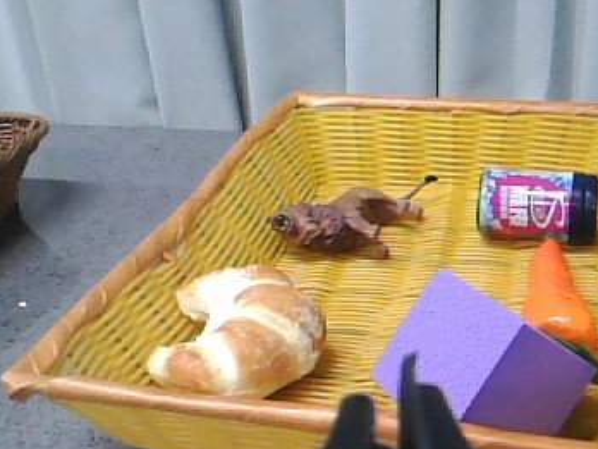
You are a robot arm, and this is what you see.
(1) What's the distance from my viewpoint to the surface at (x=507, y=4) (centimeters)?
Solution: 73.3 centimeters.
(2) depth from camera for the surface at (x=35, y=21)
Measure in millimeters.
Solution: 850 millimeters.
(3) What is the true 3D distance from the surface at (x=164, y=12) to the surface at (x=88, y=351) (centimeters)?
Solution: 47.5 centimeters.
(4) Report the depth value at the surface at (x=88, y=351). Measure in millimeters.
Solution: 406 millimeters.
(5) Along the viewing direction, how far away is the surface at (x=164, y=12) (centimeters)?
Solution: 80.5 centimeters.
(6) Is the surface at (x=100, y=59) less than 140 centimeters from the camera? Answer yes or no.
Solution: Yes.
